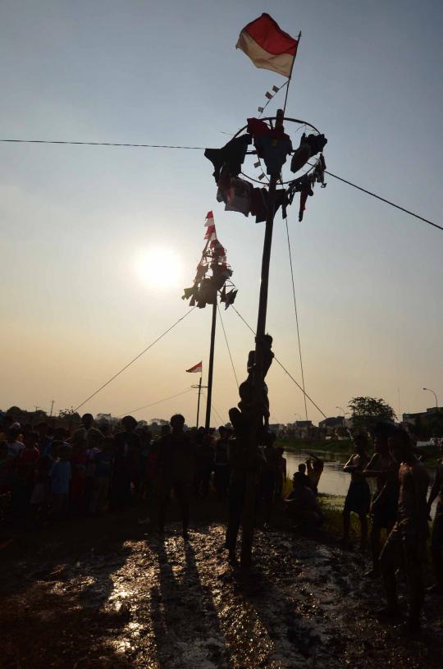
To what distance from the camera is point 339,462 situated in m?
59.0

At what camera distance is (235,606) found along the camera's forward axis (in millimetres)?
5078

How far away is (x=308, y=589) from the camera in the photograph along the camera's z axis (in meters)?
5.73

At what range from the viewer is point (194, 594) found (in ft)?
17.8

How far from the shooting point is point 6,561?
673cm

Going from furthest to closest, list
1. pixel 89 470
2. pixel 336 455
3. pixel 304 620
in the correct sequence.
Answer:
pixel 336 455
pixel 89 470
pixel 304 620

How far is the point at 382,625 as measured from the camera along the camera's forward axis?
466 cm

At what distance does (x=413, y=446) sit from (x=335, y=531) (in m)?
5.01

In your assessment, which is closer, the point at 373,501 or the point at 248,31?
the point at 373,501

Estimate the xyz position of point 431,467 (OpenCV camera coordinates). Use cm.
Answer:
(2352, 1486, 4897)

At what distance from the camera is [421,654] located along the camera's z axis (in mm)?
4043

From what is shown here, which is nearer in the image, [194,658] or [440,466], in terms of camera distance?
[194,658]

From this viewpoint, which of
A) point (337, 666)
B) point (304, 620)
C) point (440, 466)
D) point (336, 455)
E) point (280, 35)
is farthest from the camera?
point (336, 455)

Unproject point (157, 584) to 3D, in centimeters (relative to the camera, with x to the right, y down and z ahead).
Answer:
(-83, 326, 573)

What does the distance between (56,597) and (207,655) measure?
7.70 feet

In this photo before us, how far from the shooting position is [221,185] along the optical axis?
852 centimetres

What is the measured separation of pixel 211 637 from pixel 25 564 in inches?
145

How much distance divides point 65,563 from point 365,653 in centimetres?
455

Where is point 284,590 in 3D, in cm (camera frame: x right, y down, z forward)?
(81, 330, 565)

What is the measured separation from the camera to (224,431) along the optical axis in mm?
13156

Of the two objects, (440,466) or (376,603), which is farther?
(440,466)

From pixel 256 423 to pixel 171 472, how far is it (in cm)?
236

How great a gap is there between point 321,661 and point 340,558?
12.0ft
